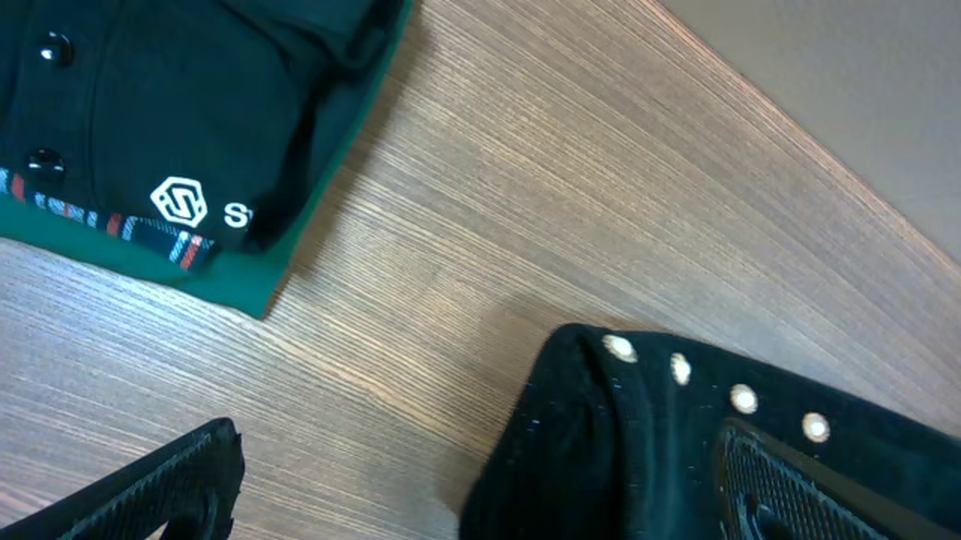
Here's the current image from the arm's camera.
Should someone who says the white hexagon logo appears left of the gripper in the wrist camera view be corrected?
no

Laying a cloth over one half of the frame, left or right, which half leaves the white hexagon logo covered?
left

